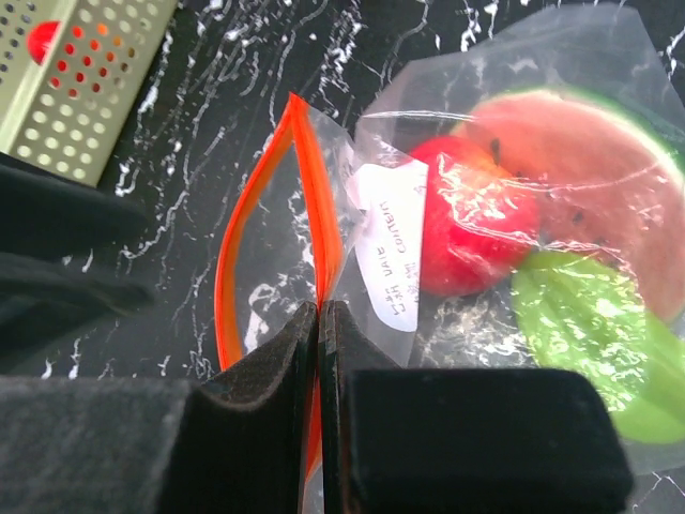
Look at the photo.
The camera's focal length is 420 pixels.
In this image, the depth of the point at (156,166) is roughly 367 millimeters.
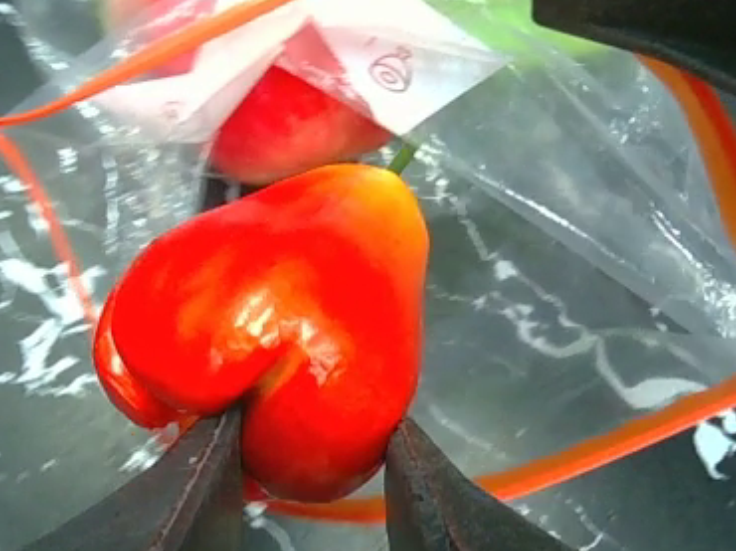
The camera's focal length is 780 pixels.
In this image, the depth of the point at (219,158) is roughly 235 millimeters.
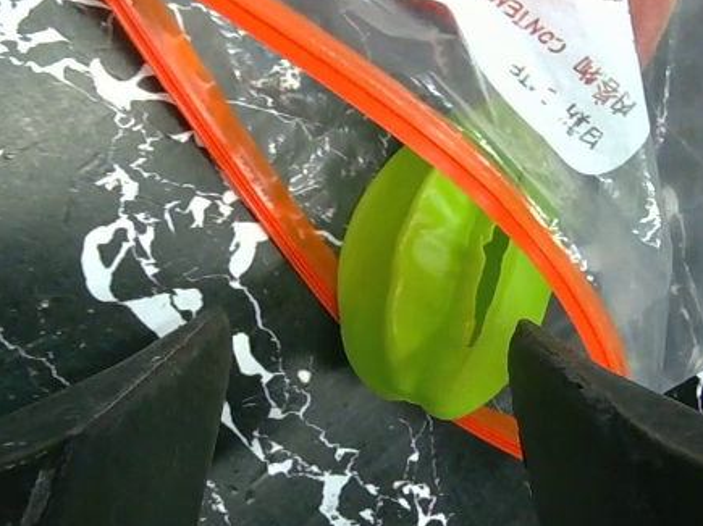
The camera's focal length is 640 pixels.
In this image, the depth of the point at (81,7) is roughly 162 millimeters.
